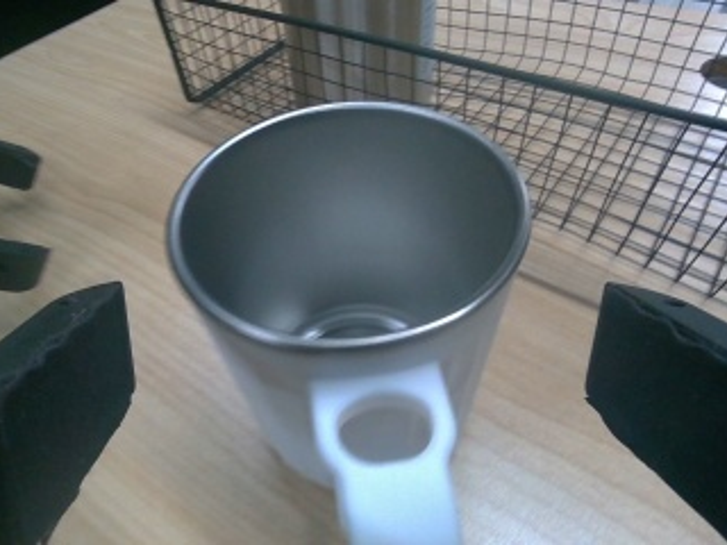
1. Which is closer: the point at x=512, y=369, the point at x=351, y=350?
The point at x=351, y=350
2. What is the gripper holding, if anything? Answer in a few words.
Nothing
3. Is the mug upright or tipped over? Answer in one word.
Upright
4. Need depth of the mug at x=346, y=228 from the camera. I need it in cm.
Around 17.0cm
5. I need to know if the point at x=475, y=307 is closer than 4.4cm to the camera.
No
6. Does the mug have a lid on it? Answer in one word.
No
